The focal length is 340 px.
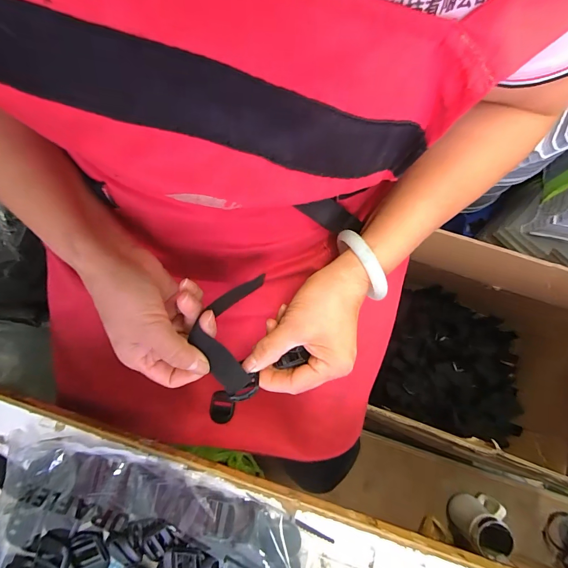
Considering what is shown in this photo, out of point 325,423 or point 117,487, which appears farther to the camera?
point 325,423

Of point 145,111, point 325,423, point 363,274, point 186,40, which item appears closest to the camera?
point 186,40

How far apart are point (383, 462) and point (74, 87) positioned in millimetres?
1008

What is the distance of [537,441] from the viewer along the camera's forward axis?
0.769 meters

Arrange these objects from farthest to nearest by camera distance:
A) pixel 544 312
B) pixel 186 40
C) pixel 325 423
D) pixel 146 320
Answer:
pixel 544 312 → pixel 325 423 → pixel 146 320 → pixel 186 40

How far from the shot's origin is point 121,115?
0.184 meters

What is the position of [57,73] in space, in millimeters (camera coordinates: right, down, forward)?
(-112, -104, 166)

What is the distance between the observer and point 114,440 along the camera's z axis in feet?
1.040

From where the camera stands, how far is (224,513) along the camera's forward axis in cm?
29.0

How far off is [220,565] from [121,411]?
20.2cm

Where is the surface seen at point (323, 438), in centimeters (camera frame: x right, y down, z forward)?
(4.7, 18.3, 40.0)

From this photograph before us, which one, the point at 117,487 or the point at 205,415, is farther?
the point at 205,415

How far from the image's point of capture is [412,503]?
2.695 feet

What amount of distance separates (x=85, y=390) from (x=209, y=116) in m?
0.341

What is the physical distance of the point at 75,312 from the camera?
0.388 metres

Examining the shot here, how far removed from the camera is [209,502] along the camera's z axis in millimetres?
291

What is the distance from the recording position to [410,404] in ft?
2.846

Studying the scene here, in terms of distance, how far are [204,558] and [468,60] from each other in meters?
0.386

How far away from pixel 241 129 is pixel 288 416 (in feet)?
1.095

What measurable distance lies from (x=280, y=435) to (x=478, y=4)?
41.2 cm

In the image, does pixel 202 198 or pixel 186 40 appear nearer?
pixel 186 40

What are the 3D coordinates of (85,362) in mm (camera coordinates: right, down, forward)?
(-227, 90, 385)

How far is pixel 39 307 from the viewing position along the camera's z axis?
2.794 feet
